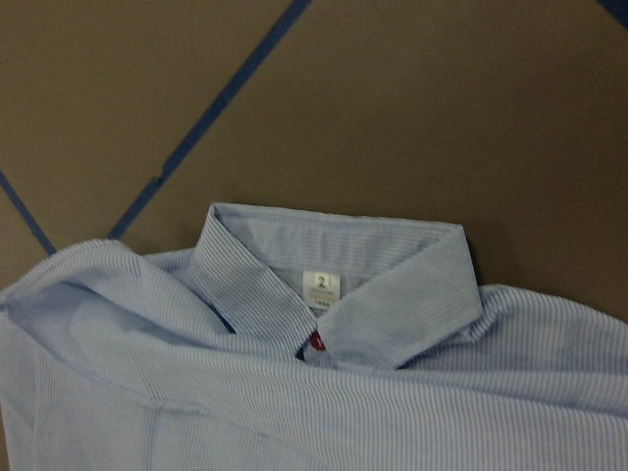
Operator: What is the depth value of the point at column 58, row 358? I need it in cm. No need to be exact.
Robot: 38 cm.
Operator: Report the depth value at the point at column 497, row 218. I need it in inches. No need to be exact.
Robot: 10 in.
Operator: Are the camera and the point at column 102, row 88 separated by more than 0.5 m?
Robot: No.
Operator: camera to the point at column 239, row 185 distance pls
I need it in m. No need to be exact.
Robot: 0.31 m.
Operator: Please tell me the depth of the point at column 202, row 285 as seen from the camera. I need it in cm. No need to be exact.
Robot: 31 cm.
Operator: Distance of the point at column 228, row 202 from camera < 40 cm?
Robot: Yes.
